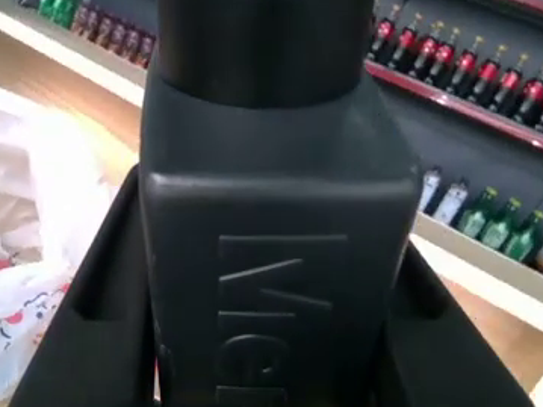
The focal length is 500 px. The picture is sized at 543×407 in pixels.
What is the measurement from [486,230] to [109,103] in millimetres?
1324

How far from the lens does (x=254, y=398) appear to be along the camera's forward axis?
84 millimetres

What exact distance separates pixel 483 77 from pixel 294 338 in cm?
235.5

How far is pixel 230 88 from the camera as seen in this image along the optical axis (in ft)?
0.218

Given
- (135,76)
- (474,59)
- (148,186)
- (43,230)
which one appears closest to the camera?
(148,186)

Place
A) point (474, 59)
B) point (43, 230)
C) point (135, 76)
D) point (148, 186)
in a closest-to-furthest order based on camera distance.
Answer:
point (148, 186) < point (43, 230) < point (135, 76) < point (474, 59)

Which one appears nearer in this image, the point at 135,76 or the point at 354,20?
the point at 354,20

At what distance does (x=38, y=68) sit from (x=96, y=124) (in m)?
0.127

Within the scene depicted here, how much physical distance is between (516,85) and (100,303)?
94.46 inches

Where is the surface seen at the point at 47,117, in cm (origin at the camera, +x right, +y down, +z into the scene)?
(-19.2, -7.4, 40.0)

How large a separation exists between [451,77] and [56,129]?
209.8cm

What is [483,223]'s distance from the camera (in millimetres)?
1605

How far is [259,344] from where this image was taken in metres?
0.076

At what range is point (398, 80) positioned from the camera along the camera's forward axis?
2217 mm

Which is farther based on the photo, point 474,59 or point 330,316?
point 474,59

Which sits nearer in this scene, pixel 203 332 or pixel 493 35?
pixel 203 332

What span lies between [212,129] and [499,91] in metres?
2.367

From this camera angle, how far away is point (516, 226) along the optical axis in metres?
1.620

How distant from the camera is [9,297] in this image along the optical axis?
0.279 m

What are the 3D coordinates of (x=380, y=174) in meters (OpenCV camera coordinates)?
(0.013, -0.004, 0.062)

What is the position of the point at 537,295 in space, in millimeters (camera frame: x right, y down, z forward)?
(202, 71, 410)

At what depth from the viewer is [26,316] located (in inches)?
11.36

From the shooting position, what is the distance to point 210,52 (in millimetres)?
64
